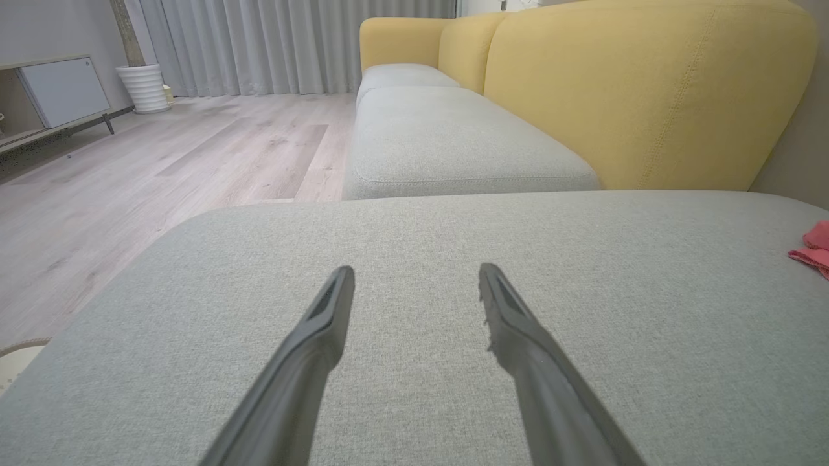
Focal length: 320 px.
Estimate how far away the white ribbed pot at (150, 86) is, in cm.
254.2
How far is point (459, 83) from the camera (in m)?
1.890
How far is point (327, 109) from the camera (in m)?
2.773
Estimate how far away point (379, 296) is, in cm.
28.6
